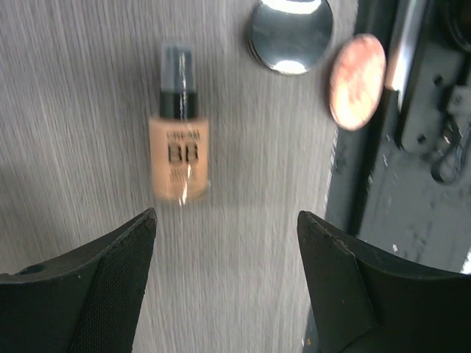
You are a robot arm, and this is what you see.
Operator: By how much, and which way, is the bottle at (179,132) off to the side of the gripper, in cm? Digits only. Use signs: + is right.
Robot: -2.9
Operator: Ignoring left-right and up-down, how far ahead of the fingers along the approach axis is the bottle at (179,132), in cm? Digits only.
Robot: 4.5
